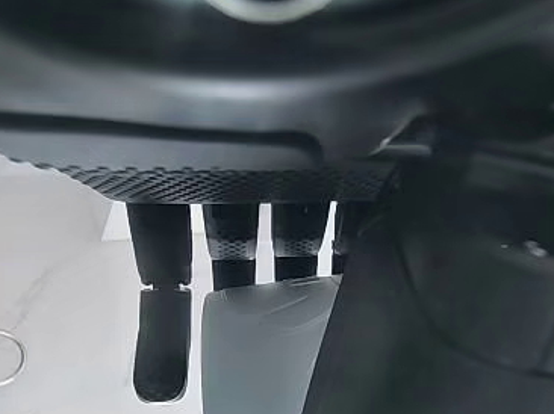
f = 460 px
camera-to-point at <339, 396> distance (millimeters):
72
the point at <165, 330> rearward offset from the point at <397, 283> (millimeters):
80
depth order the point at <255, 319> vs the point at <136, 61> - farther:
point at <255, 319>
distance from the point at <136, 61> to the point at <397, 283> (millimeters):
41
